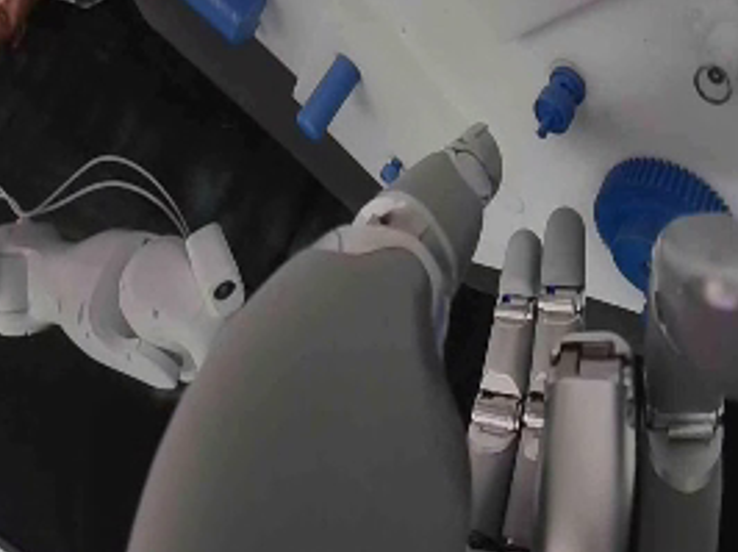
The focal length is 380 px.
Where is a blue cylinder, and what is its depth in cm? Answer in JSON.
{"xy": [317, 112], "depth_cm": 15.9}
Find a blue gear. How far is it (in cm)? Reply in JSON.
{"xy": [642, 195], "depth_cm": 10.9}
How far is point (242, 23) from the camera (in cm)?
16.7
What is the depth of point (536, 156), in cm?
15.2
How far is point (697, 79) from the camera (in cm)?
6.3
